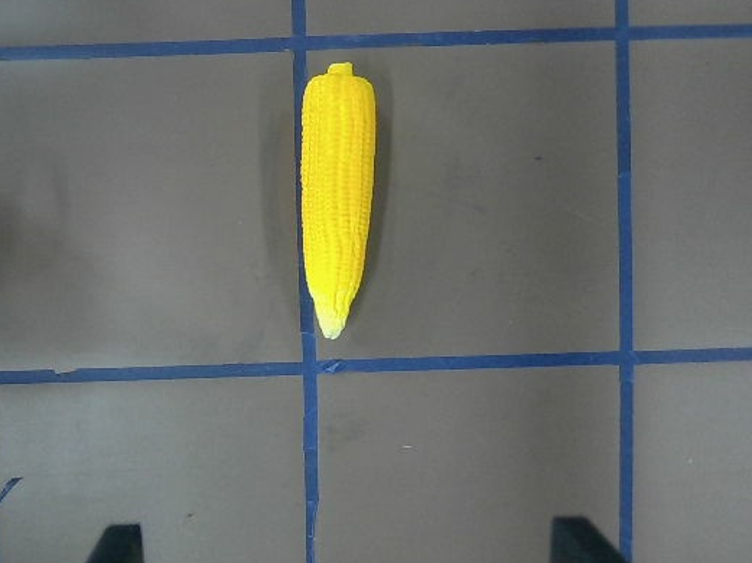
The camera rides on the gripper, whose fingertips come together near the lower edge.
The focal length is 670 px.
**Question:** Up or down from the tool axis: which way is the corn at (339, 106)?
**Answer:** up

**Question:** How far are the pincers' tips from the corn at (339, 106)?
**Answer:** roughly 33.7cm

